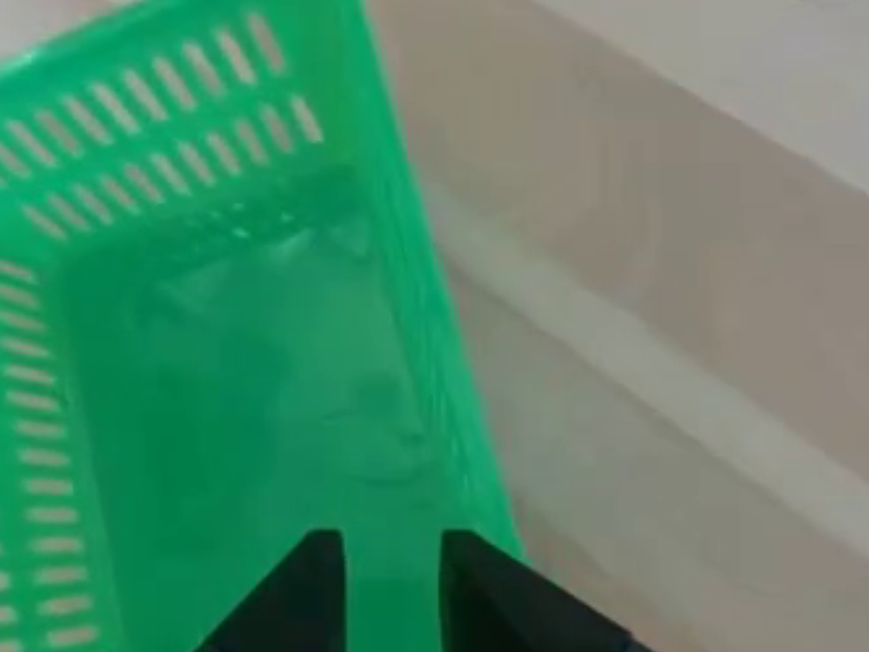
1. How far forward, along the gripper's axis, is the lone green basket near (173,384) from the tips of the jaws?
Something like 3.7 inches.
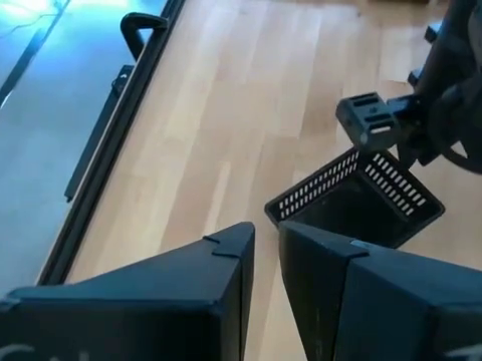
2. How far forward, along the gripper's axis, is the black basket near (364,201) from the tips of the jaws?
Something like 10.8 inches.
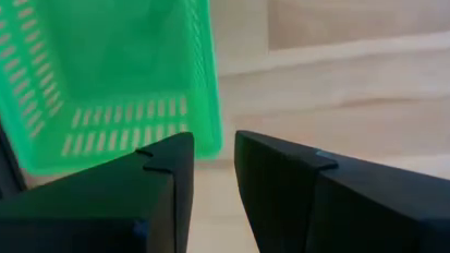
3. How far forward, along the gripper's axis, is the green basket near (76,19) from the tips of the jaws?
Something like 4.8 inches.
